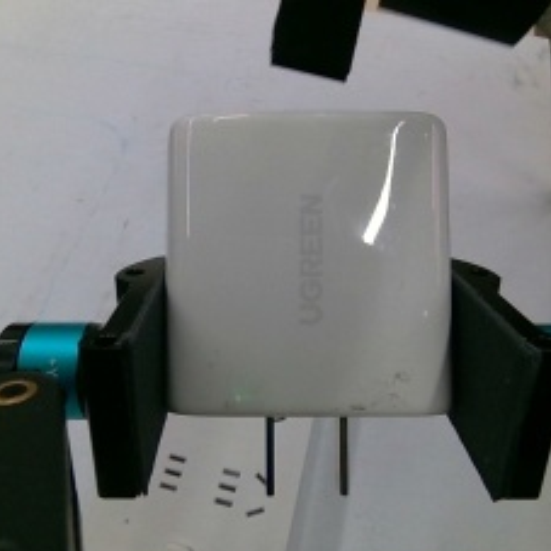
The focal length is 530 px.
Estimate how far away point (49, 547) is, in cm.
4.8
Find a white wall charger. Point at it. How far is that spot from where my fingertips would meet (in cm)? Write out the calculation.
Where the fingertips would meet: pixel (302, 321), depth ≈ 11.2 cm
White wall charger: pixel (309, 273), depth ≈ 9.5 cm
Forward = object depth − fingertip depth = 9.5 − 11.2 = -1.7 cm
Right of the fingertips ≈ 0.0 cm
Down from the fingertips ≈ -1.0 cm
Straight-line distance = √(forward² + right² + down²) = √((-1.7)² + 0.0² + (-1.0)²) = 2.0 cm
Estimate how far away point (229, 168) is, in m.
0.096
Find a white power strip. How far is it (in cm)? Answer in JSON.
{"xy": [200, 532], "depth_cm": 21.8}
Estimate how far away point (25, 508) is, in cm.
5.2
